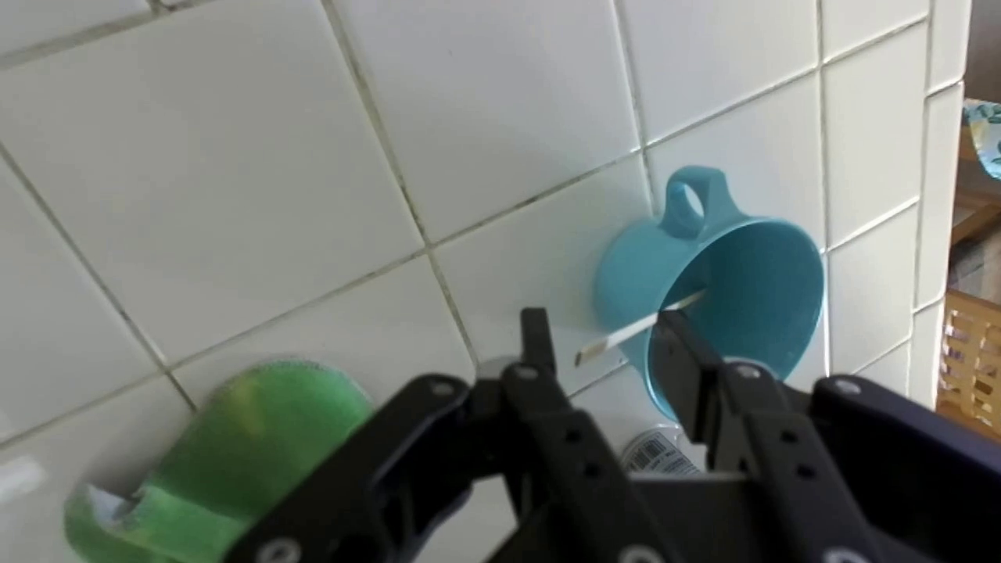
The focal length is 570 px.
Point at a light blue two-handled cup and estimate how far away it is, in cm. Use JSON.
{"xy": [741, 256], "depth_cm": 26.5}
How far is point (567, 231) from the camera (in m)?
0.269
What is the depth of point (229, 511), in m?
0.228
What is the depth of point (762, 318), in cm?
26.7
